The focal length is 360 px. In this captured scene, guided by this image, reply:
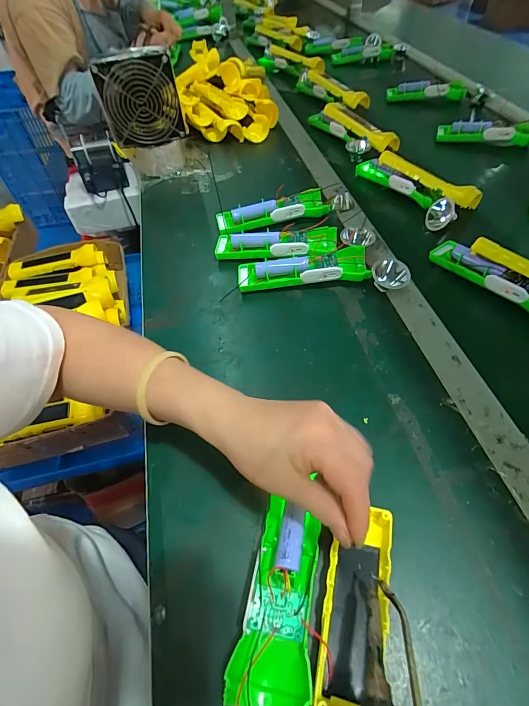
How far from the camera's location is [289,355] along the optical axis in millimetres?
402

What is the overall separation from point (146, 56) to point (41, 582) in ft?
2.197

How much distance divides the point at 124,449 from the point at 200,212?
38.8 centimetres

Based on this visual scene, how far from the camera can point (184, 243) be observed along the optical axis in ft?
1.804

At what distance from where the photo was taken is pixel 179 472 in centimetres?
32.8

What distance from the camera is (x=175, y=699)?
237 millimetres

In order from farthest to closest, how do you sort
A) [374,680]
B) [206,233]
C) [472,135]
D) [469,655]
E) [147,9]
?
[147,9] → [472,135] → [206,233] → [469,655] → [374,680]

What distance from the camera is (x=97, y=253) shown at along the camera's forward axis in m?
0.725

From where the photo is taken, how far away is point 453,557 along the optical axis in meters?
0.277

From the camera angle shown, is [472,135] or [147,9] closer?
[472,135]

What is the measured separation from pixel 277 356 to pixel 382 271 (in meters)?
0.166

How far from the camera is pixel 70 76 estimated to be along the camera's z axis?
899 mm

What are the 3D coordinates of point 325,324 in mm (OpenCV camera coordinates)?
(72, -33, 428)

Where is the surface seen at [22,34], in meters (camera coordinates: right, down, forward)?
(-0.558, -0.734, 0.837)

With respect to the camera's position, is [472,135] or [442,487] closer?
[442,487]

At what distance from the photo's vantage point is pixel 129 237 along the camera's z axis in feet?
3.493

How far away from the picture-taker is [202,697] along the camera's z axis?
0.778 feet

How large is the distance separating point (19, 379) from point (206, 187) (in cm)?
47.5

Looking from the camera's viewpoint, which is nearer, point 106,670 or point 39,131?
point 106,670

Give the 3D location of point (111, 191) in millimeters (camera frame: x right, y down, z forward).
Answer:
(-403, -423, 954)

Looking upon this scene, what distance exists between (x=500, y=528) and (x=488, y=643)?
0.079 meters

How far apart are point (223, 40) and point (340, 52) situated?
43.1 cm

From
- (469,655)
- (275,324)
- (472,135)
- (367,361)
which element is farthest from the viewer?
(472,135)
